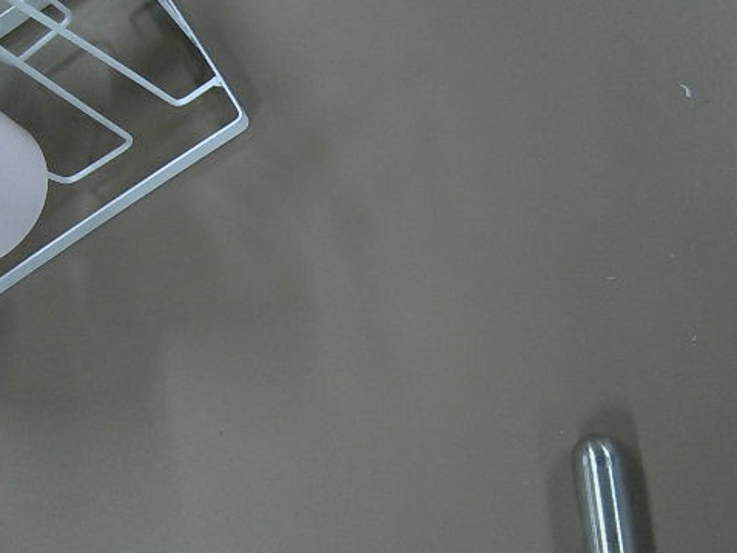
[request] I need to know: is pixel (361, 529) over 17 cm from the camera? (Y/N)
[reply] Y
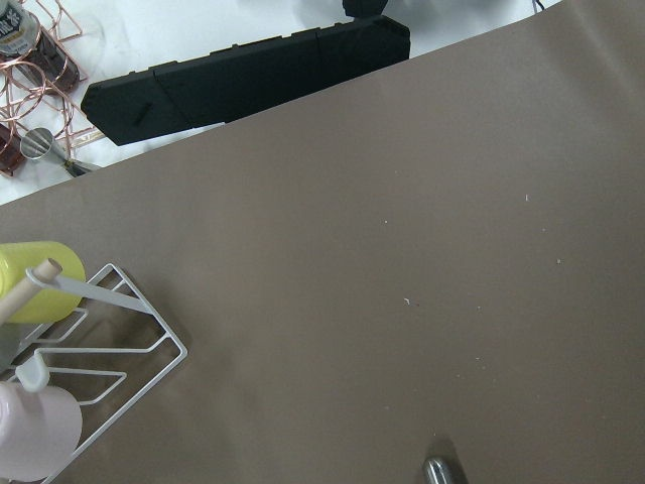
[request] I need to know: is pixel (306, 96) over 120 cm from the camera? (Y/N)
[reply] N
